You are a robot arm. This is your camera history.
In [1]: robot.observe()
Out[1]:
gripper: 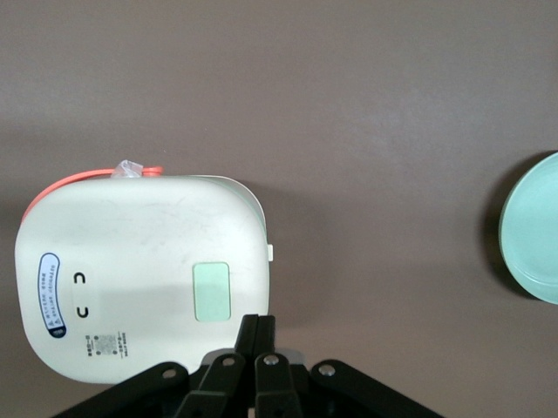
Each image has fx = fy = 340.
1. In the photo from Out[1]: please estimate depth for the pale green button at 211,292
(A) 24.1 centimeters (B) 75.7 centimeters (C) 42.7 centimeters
A
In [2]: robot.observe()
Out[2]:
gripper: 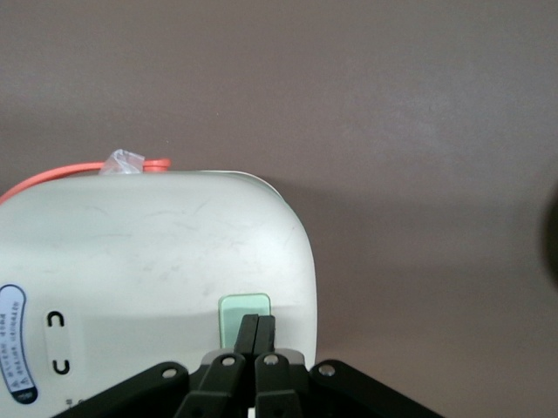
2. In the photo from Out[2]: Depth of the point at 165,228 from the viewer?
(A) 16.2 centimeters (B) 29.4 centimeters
A
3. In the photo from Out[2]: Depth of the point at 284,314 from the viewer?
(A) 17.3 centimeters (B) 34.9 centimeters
A
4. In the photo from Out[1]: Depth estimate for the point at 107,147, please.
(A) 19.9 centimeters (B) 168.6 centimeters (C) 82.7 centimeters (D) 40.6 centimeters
D
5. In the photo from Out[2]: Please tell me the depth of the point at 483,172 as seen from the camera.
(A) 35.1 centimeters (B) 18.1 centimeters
A
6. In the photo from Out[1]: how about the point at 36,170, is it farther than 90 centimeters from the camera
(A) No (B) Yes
A
